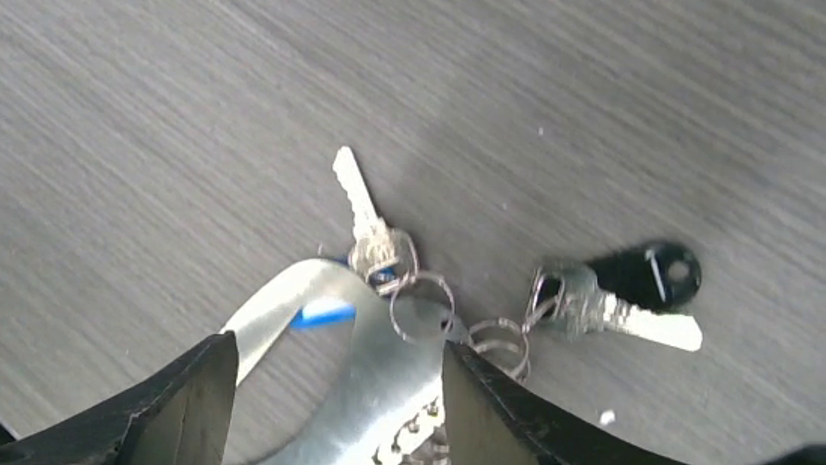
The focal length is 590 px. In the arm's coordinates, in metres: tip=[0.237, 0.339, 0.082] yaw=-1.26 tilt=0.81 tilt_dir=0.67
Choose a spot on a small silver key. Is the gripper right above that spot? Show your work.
Small silver key: pixel (587, 309)
Going straight down, the gripper lands at: (401, 315)
Error right in the image ≈ 0.061 m
Error up in the image ≈ 0.007 m
Image right, in the arm's axes = (cos(yaw), sin(yaw)) = (cos(-1.26), sin(-1.26)) = (0.306, -0.952)
Image up, in the arm's axes = (-sin(yaw), cos(yaw)) = (0.952, 0.306)
Move = error right × image right + error up × image up = 0.061 × (0.306, -0.952) + 0.007 × (0.952, 0.306) = (0.025, -0.056) m
Goal = tip + move = (0.237, 0.339) + (0.025, -0.056) = (0.262, 0.283) m
Length of the move = √(0.025² + (-0.056)²) = 0.061 m
Lined up (within 0.02 m)? 0.061 ≥ 0.02, so no
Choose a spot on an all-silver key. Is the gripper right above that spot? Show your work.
All-silver key: pixel (382, 247)
Going straight down, the gripper lands at: (401, 315)
Error right in the image ≈ -0.007 m
Error up in the image ≈ 0.024 m
Image right, in the arm's axes = (cos(yaw), sin(yaw)) = (cos(-1.26), sin(-1.26)) = (0.306, -0.952)
Image up, in the arm's axes = (-sin(yaw), cos(yaw)) = (0.952, 0.306)
Move = error right × image right + error up × image up = -0.007 × (0.306, -0.952) + 0.024 × (0.952, 0.306) = (0.021, 0.014) m
Goal = tip + move = (0.237, 0.339) + (0.021, 0.014) = (0.258, 0.353) m
Length of the move = √(0.021² + 0.014²) = 0.025 m
Lined up (within 0.02 m)? 0.025 ≥ 0.02, so no
